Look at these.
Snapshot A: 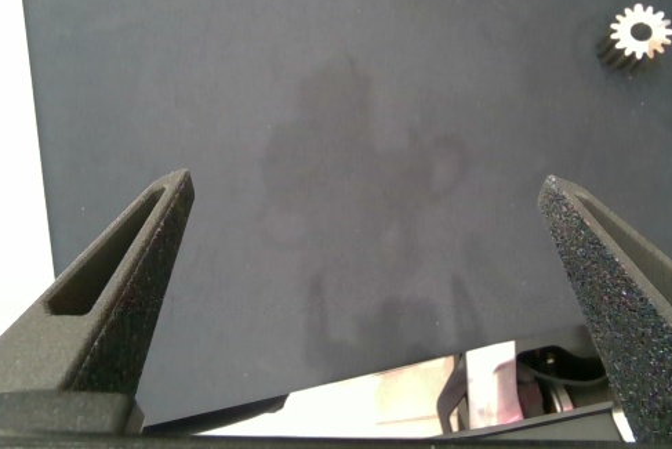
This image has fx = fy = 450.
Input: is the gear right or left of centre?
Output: right
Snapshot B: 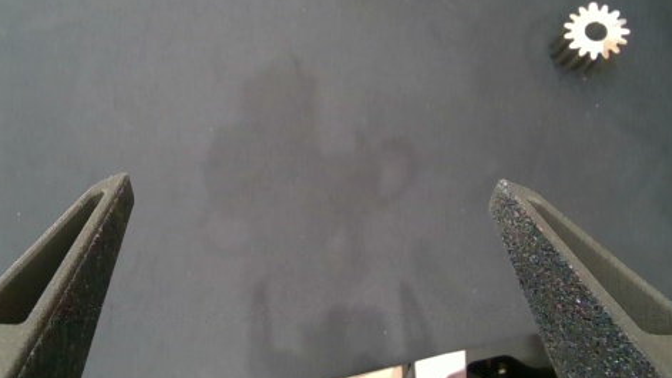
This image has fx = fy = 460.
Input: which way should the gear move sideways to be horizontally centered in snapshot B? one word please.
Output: left
